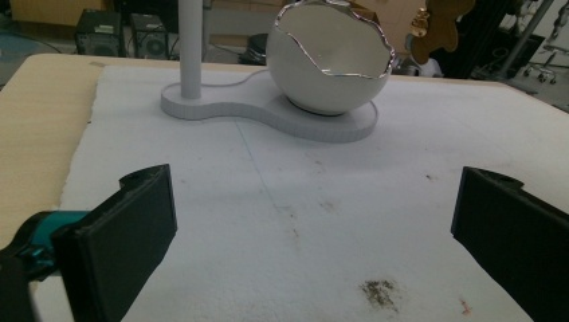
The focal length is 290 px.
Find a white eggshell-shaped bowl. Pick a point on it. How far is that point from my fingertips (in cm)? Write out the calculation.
Where the fingertips would meet: at (311, 176), depth ≈ 11.2 cm
White eggshell-shaped bowl: at (330, 54), depth ≈ 36.2 cm
Ahead = object depth − fingertip depth = 36.2 − 11.2 = 25.0 cm
Right of the fingertips ≈ 4.8 cm
Down from the fingertips ≈ -13.8 cm
Straight-line distance = √(ahead² + right² + down²) = √(25.0² + 4.8² + (-13.8)²) = 29.0 cm
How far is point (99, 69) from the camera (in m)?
0.377
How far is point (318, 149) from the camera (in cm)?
28.8
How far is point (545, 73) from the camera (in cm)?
397.0
